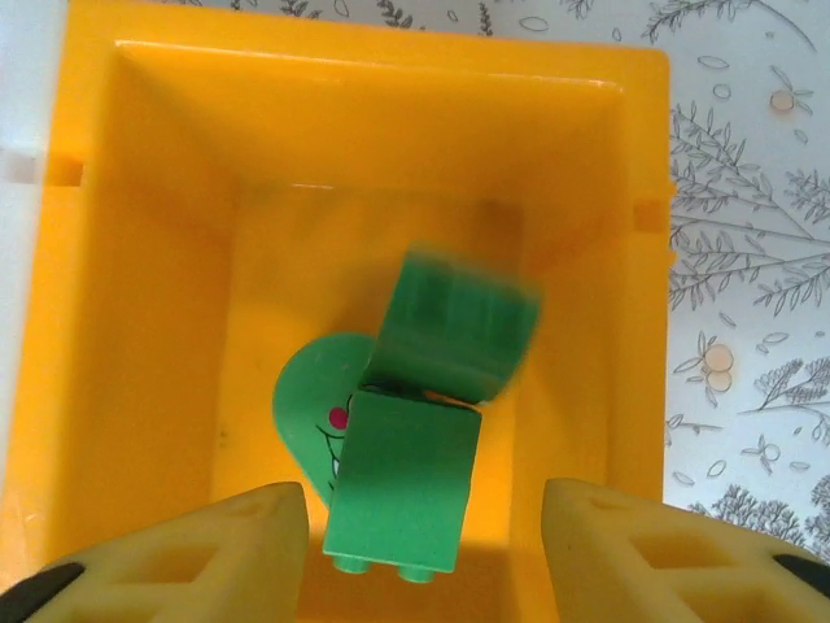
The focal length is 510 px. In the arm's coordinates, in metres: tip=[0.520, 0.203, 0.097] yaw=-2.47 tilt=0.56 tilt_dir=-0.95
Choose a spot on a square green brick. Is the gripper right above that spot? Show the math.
Square green brick: pixel (402, 489)
Going straight down, the gripper lands at: (420, 478)
Gap right in the image ≈ -0.005 m
Gap up in the image ≈ -0.003 m
Image right, in the arm's axes = (cos(yaw), sin(yaw)) = (cos(-2.47), sin(-2.47)) = (-0.783, -0.622)
Image up, in the arm's axes = (-sin(yaw), cos(yaw)) = (0.622, -0.783)
Move = gap right × image right + gap up × image up = -0.005 × (-0.783, -0.622) + (-0.003) × (0.622, -0.783) = (0.002, 0.005) m
New position = tip + move = (0.520, 0.203) + (0.002, 0.005) = (0.522, 0.208) m
Distance to move = √(0.002² + 0.005²) = 0.005 m
Lined up (within 0.02 m)? 0.005 < 0.02, so yes
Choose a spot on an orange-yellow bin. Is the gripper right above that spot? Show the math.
Orange-yellow bin: pixel (252, 165)
Going straight down, the gripper lands at: (420, 478)
Gap right in the image ≈ -0.049 m
Gap up in the image ≈ 0.088 m
Image right, in the arm's axes = (cos(yaw), sin(yaw)) = (cos(-2.47), sin(-2.47)) = (-0.783, -0.622)
Image up, in the arm's axes = (-sin(yaw), cos(yaw)) = (0.622, -0.783)
Move = gap right × image right + gap up × image up = -0.049 × (-0.783, -0.622) + 0.088 × (0.622, -0.783) = (0.093, -0.038) m
New position = tip + move = (0.520, 0.203) + (0.093, -0.038) = (0.613, 0.165) m
Distance to move = √(0.093² + (-0.038)²) = 0.100 m
Lined up (within 0.02 m)? 0.100 ≥ 0.02, so no
